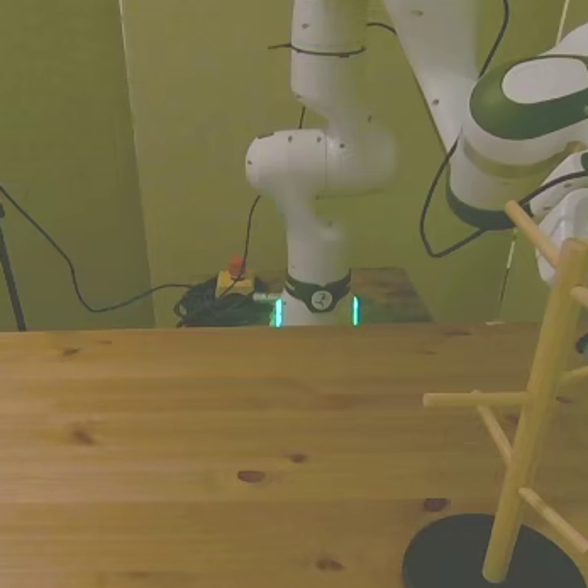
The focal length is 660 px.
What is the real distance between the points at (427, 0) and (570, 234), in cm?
32.0
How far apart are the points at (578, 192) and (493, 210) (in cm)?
13.4
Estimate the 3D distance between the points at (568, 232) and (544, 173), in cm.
12.4
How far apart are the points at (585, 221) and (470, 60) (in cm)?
28.9
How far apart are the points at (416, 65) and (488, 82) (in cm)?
17.2
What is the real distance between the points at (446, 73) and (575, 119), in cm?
20.5
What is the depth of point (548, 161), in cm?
60.4
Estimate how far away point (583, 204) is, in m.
0.538
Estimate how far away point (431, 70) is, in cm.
72.6
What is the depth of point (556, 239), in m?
0.531
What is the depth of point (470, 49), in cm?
71.9
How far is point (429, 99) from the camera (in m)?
0.736
